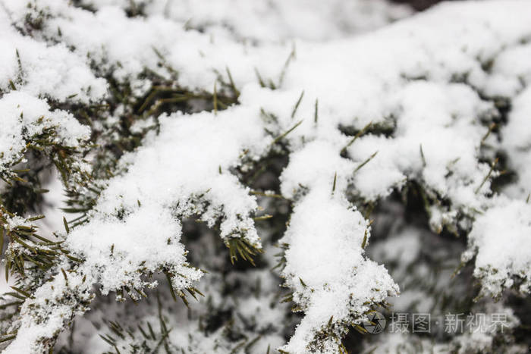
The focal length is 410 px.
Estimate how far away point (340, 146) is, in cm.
19.4
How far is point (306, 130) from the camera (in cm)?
19.3
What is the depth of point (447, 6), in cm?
26.3
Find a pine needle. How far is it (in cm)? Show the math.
Pixel: (487, 176)
Edge pixels: (476, 193), (498, 158)
Size in pixels = √((498 − 476)² + (193 − 158)²) = 41 px
True size ≈ 1.8 cm
Distance = focal length × true size ÷ size in pixels = 410 × 1.8 ÷ 41 = 18.0 cm
